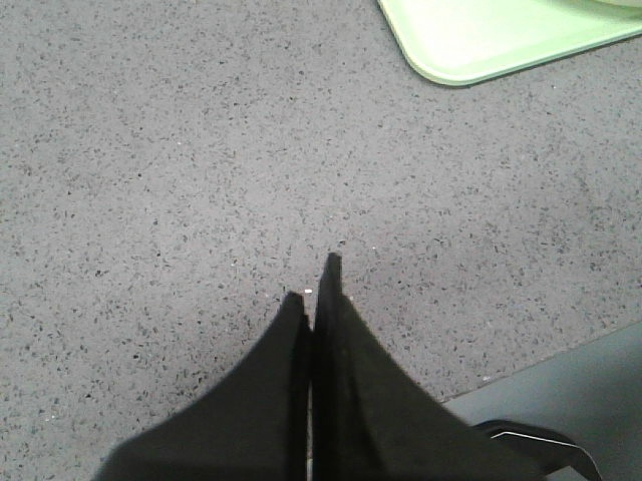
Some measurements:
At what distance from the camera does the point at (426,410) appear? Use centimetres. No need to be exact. 7
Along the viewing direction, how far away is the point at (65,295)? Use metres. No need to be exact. 0.27
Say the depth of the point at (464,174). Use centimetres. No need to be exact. 30
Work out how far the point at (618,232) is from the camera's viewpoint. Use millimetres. 286
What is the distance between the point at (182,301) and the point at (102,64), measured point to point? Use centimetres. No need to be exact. 17
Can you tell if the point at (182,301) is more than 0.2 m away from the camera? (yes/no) yes
